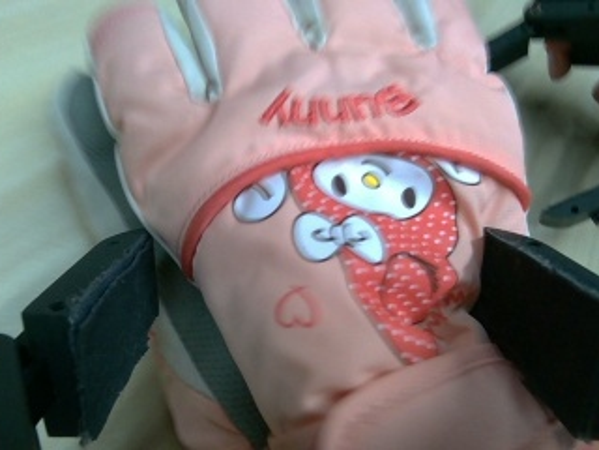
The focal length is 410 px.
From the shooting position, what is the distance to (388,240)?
0.085 meters

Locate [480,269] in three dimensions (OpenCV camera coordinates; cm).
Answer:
(4.0, 1.0, 9.2)

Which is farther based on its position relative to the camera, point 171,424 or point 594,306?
point 171,424

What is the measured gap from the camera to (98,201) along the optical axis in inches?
5.17

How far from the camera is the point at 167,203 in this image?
0.291 ft

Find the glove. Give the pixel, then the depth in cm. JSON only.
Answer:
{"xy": [332, 122], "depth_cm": 8.9}

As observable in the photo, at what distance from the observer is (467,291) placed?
90mm

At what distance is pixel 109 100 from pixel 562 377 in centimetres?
11.2

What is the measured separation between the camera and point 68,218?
13.3cm

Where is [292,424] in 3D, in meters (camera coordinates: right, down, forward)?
(-0.001, 0.039, 0.079)

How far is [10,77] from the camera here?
0.148 metres

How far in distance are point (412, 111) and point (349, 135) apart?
1.6 centimetres

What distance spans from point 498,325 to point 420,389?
0.025 m

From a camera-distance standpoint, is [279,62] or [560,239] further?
[560,239]

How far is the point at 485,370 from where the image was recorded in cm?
8.0

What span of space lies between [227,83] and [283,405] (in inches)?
2.81

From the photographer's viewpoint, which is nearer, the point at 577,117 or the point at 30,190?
the point at 30,190

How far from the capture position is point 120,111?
0.096 m
